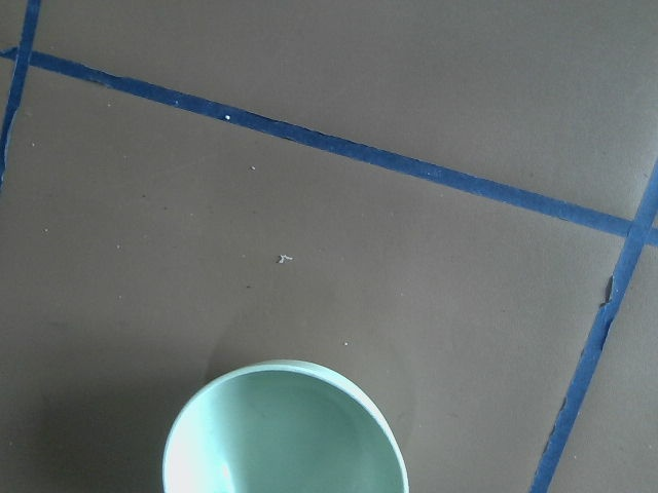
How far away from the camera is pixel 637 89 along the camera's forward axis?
263 millimetres

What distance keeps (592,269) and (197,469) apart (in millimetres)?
260

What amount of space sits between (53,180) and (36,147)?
0.082 feet

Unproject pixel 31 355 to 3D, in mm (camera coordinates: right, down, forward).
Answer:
(-210, 78, 334)

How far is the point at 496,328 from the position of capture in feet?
0.937

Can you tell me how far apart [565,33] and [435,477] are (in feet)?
0.905

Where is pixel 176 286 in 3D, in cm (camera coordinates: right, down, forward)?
(-10.1, 2.7, 31.3)

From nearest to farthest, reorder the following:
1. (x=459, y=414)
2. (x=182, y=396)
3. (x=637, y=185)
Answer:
(x=637, y=185), (x=459, y=414), (x=182, y=396)

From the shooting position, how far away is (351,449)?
0.291m

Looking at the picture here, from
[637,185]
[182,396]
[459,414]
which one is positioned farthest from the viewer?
[182,396]

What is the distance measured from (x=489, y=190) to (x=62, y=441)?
0.336m

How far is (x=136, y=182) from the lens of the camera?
311 mm

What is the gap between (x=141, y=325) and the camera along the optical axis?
1.048ft

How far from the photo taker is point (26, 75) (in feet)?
1.036

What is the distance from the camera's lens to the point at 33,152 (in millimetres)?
320

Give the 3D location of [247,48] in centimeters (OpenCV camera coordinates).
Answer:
(-5.1, -12.1, 29.3)

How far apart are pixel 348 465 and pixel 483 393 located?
0.094 metres

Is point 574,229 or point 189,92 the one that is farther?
point 189,92

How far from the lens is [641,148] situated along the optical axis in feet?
0.869

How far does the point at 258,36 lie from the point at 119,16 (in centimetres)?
9.3

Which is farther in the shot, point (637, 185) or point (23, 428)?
point (23, 428)

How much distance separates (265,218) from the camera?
0.985 feet
